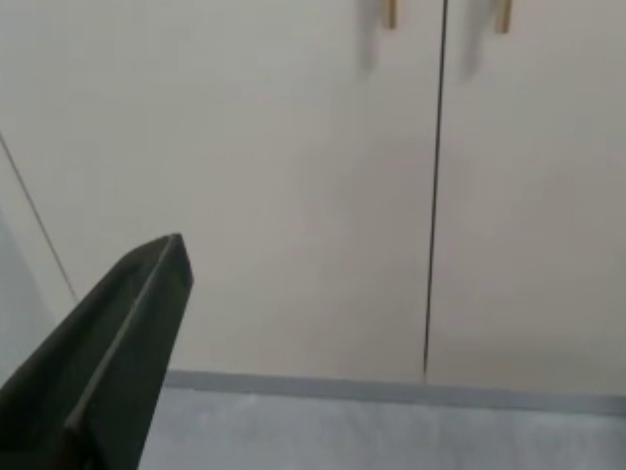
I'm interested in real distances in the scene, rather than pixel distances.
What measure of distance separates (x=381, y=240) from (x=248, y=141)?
157 mm

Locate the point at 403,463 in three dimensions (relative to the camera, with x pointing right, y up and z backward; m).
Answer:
(0.113, -0.289, -0.775)

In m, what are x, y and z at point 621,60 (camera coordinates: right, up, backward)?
(0.235, 0.134, -0.472)

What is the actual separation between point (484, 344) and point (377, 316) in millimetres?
125

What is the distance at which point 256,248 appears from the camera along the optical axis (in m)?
0.652

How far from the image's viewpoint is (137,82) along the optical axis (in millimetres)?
557

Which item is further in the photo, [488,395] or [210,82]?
[488,395]

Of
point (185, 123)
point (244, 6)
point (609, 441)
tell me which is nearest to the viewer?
point (244, 6)

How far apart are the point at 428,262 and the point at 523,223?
0.103 meters

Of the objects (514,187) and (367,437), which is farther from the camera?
(367,437)

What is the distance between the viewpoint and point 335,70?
1.710 feet

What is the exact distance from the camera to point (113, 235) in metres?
0.668

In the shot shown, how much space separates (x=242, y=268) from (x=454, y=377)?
28.0 cm

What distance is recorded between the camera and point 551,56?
0.481 m

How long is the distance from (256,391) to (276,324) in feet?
0.672

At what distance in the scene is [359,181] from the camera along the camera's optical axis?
58.3cm

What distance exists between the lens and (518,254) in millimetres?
603

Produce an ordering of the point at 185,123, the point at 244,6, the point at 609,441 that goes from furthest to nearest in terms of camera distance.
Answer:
1. the point at 609,441
2. the point at 185,123
3. the point at 244,6

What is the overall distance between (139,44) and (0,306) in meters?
0.317

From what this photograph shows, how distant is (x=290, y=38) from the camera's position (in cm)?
51.1

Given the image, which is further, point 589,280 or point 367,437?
point 367,437

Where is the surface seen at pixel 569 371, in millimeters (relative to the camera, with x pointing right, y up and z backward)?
(293, -157, -692)

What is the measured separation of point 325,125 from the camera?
553 millimetres
